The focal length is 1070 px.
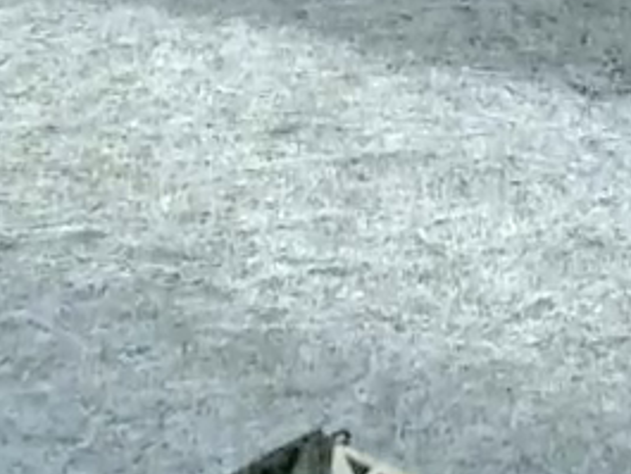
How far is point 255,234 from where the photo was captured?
0.20 meters

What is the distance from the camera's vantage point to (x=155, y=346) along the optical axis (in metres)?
0.18

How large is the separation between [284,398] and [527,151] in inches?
2.93

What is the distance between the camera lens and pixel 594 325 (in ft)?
0.64

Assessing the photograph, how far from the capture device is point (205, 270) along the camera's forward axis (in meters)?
0.19

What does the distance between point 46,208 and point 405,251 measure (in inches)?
2.58

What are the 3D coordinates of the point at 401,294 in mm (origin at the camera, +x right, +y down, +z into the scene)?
(16, 10, 195)

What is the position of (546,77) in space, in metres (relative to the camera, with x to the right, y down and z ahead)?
(0.049, -0.034, 0.227)

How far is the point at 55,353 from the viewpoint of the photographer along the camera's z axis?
0.18m

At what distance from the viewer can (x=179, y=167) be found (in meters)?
0.21

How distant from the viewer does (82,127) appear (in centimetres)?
20.9

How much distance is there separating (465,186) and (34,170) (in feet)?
0.27

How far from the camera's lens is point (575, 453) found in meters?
0.18

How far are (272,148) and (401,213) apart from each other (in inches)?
1.10

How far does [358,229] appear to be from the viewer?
20.2 cm

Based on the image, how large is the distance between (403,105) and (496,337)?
0.06 m

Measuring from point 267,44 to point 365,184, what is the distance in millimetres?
39

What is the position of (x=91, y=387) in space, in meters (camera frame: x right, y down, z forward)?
(-0.037, 0.025, 0.180)
